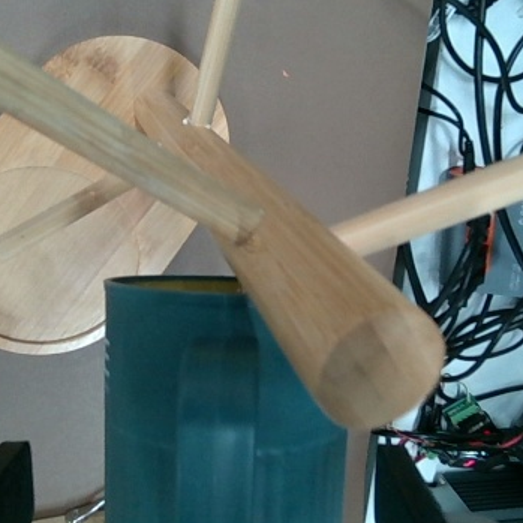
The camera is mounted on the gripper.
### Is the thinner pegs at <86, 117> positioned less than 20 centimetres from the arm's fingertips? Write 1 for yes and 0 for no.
1

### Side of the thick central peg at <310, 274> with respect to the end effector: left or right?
right

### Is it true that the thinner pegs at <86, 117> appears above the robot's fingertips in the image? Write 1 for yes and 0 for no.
1

